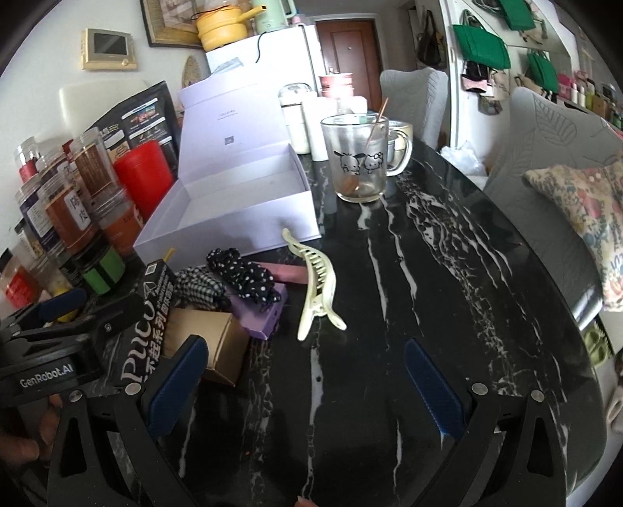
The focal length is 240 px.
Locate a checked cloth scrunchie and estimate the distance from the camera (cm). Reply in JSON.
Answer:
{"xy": [199, 289], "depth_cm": 18.5}

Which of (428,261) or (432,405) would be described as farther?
(428,261)

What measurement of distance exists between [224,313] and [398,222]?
215 mm

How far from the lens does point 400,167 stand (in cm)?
30.0

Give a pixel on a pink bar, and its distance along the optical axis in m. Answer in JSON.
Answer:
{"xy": [284, 271], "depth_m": 0.223}

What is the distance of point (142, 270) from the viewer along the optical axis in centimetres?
29.7

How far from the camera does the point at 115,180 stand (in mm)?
275

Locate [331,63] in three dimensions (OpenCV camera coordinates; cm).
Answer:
(39.7, -313.5, 272.1)

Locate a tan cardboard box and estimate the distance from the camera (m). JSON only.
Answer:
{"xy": [218, 343], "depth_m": 0.146}

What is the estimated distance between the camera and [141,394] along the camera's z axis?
0.058m

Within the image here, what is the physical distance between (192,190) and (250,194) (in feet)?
0.454

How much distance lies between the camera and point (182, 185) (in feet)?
1.302

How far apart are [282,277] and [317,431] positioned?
0.453 ft

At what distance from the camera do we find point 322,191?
35.1 cm

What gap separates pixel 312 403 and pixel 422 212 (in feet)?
0.819

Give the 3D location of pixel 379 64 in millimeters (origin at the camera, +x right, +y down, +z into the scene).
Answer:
(1120, -3091, 2600)

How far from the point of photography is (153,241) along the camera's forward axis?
23.6 cm

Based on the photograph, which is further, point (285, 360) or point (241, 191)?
point (241, 191)

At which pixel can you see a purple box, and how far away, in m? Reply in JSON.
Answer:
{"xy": [261, 316], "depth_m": 0.186}

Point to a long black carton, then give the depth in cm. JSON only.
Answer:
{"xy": [144, 332], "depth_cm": 13.5}

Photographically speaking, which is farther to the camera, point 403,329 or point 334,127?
point 334,127

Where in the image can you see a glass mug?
[360, 164]

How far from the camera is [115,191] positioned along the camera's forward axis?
0.276 meters
